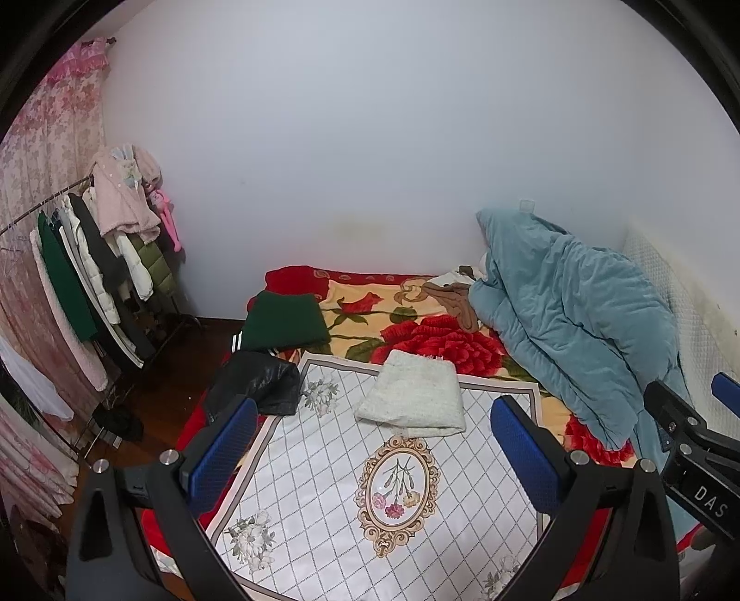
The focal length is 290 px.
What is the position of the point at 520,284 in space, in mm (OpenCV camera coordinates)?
(555, -113, 942)

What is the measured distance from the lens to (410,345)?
3.418ft

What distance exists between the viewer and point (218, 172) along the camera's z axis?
1201 millimetres

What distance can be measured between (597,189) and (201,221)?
211.5 centimetres

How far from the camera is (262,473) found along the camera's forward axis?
64.6 centimetres

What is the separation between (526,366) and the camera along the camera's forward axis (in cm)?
87.3

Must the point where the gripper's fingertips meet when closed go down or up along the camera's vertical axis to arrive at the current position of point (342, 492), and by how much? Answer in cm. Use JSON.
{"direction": "down", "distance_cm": 40.8}

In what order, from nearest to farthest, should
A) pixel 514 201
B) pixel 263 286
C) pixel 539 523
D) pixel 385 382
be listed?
1. pixel 539 523
2. pixel 385 382
3. pixel 514 201
4. pixel 263 286

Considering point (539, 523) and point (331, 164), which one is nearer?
point (539, 523)

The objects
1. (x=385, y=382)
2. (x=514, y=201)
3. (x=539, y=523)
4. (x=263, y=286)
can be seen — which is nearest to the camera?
(x=539, y=523)

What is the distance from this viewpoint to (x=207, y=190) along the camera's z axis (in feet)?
4.165

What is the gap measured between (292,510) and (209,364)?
4.279 ft

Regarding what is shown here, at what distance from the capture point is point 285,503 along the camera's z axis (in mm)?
578

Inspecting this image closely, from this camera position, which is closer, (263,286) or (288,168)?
(288,168)

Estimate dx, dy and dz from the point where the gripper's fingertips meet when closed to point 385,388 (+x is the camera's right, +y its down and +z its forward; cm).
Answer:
(4.5, 17.5, 66.6)

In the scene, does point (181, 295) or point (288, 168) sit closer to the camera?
point (288, 168)

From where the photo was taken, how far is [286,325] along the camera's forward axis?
1063 mm

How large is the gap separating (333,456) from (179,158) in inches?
65.02

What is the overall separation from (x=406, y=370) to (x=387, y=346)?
9.23 inches

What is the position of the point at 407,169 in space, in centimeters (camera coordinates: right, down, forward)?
(16.4, -61.9, 109.9)

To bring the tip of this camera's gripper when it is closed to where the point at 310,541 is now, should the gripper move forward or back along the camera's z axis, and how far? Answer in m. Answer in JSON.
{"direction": "forward", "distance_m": 0.364}

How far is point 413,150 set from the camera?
1041mm

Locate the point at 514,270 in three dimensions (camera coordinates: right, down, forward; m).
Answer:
(0.540, -0.166, 0.957)

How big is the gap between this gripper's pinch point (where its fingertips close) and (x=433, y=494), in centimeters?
63.6

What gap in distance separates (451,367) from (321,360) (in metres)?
0.451

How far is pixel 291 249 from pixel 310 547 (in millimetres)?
1330

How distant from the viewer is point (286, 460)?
27.02 inches
